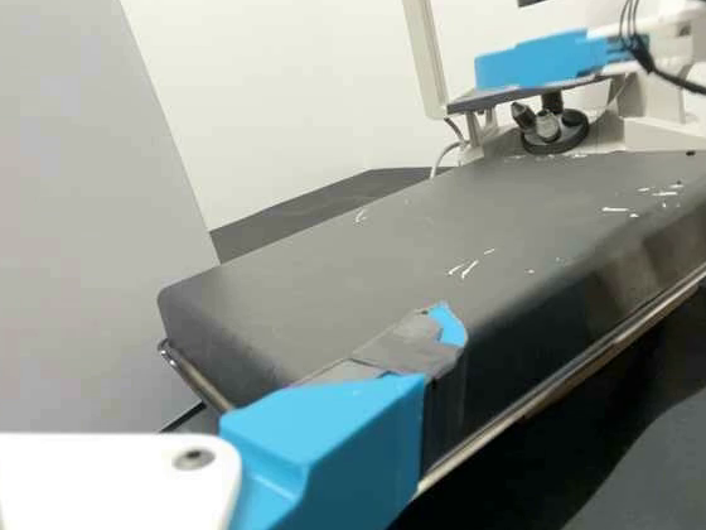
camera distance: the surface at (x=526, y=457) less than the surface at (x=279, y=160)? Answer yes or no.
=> yes
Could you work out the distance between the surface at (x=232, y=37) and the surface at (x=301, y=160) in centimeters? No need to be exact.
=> 28 cm
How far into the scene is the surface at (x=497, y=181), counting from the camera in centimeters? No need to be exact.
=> 48 cm
